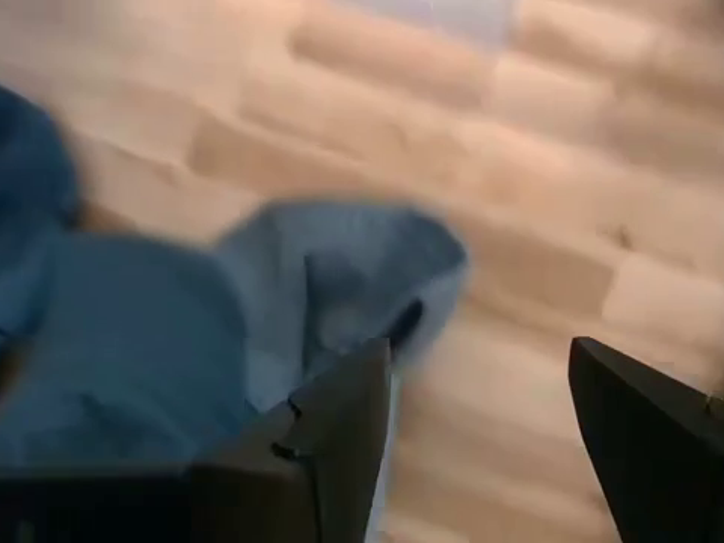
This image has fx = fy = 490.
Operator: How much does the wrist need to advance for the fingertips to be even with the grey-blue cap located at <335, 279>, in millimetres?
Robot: 177 millimetres.
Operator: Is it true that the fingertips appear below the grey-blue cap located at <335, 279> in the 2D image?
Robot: Yes.
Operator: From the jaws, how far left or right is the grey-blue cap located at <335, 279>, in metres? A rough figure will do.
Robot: From here, 0.07 metres left.
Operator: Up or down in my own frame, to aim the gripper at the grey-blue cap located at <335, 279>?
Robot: It's down in the gripper's frame.
